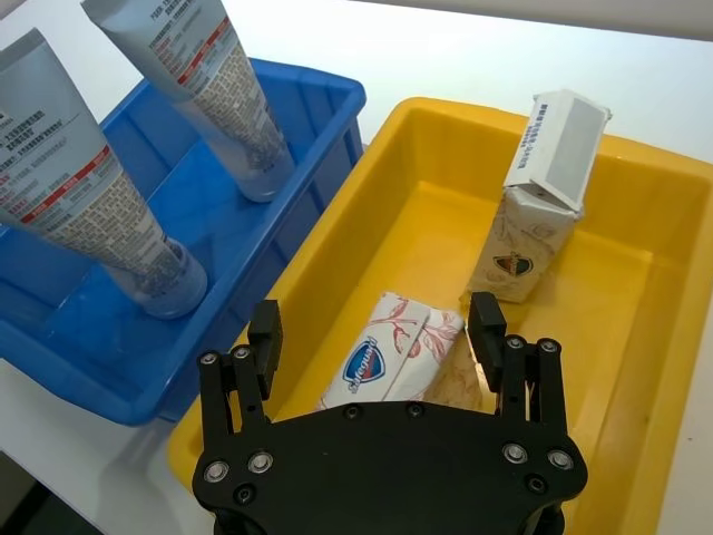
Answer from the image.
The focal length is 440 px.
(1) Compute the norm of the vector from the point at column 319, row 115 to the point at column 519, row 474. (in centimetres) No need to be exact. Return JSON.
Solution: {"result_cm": 28}
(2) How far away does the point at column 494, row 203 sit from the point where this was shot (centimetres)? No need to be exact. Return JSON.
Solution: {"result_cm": 30}
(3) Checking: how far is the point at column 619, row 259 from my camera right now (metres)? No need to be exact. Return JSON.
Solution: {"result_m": 0.27}
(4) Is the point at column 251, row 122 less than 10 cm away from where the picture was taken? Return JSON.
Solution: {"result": false}
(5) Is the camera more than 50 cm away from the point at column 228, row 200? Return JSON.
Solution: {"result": false}
